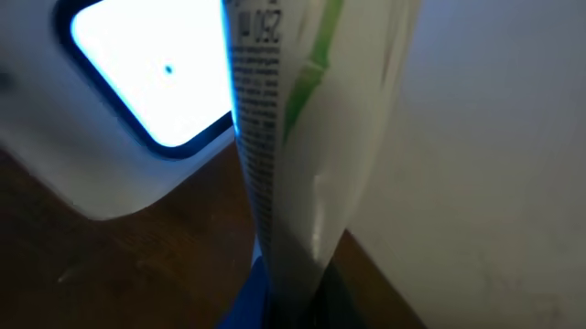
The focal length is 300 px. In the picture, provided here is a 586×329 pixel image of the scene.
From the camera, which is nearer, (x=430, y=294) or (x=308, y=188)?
(x=308, y=188)

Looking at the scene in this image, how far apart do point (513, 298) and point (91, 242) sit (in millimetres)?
436

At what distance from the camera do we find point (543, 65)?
157 mm

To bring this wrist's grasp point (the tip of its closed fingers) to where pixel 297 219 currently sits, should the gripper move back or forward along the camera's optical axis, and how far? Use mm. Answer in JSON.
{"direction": "back", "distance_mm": 27}

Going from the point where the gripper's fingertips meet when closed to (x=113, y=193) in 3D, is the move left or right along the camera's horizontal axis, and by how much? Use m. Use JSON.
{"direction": "left", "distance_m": 0.077}

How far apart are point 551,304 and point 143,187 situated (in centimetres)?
43.8

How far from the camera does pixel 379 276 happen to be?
0.42 m

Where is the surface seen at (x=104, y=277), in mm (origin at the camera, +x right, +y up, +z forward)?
(-102, -63, 162)

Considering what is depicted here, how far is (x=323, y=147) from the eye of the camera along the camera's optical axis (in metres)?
0.06

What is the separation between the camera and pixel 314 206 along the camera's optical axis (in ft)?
0.22

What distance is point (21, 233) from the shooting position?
0.453ft

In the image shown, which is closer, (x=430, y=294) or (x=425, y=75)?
(x=425, y=75)

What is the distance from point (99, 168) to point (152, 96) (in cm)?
3.7

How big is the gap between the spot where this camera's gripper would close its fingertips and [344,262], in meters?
0.28

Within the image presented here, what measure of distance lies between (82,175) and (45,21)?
0.06 metres

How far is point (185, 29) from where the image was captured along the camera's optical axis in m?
0.13

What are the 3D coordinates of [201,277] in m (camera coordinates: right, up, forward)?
(-0.062, -0.080, 0.208)

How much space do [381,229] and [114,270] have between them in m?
0.27

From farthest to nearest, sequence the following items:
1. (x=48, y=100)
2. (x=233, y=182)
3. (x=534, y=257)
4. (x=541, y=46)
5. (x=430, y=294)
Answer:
(x=430, y=294)
(x=534, y=257)
(x=233, y=182)
(x=541, y=46)
(x=48, y=100)

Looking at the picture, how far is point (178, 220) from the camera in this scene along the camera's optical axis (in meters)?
0.20

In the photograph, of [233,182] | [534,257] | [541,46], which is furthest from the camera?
[534,257]

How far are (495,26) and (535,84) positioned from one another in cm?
4.4

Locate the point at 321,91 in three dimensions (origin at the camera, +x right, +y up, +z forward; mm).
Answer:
(6, 14, 58)

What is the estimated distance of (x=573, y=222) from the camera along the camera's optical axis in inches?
9.06

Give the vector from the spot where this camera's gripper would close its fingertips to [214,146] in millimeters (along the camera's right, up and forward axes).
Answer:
(-36, 43, 48)

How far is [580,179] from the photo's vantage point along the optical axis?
0.658 feet
